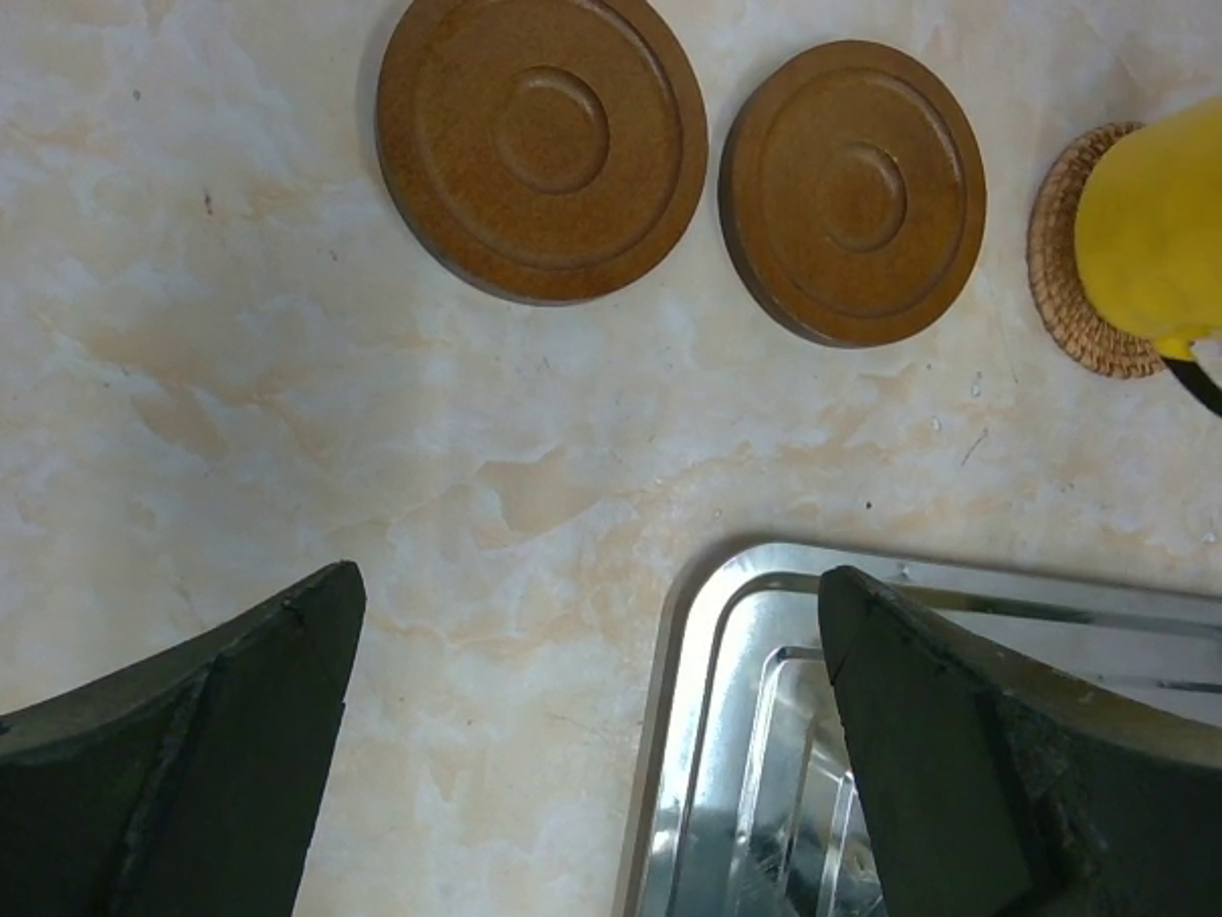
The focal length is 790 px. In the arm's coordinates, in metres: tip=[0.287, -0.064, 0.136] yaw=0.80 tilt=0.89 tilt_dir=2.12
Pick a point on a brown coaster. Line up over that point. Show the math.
Brown coaster: pixel (542, 122)
Going straight down, the gripper lands at: (492, 537)
Offset right in the picture ≈ 0.015 m
Offset up in the picture ≈ 0.136 m
Picture right, in the arm's axes = (cos(yaw), sin(yaw)) = (cos(0.80), sin(0.80)) = (0.697, 0.717)
Picture up, in the arm's axes = (-sin(yaw), cos(yaw)) = (-0.717, 0.697)
Move = offset right × picture right + offset up × picture up = 0.015 × (0.697, 0.717) + 0.136 × (-0.717, 0.697) = (-0.087, 0.106) m
Target = tip + move = (0.287, -0.064) + (-0.087, 0.106) = (0.200, 0.042) m
Distance to move = √((-0.087)² + 0.106²) = 0.137 m
Lined up already (within 0.02 m)? 0.137 ≥ 0.02, so no
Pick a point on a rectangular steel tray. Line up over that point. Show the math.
Rectangular steel tray: pixel (748, 873)
Going straight down, the gripper lands at: (492, 537)
Offset right in the picture ≈ 0.100 m
Offset up in the picture ≈ -0.134 m
Picture right, in the arm's axes = (cos(yaw), sin(yaw)) = (cos(0.80), sin(0.80)) = (0.697, 0.717)
Picture up, in the arm's axes = (-sin(yaw), cos(yaw)) = (-0.717, 0.697)
Move = offset right × picture right + offset up × picture up = 0.100 × (0.697, 0.717) + (-0.134) × (-0.717, 0.697) = (0.166, -0.022) m
Target = tip + move = (0.287, -0.064) + (0.166, -0.022) = (0.453, -0.086) m
Distance to move = √(0.166² + (-0.022)²) = 0.167 m
Lined up already (within 0.02 m)? 0.167 ≥ 0.02, so no
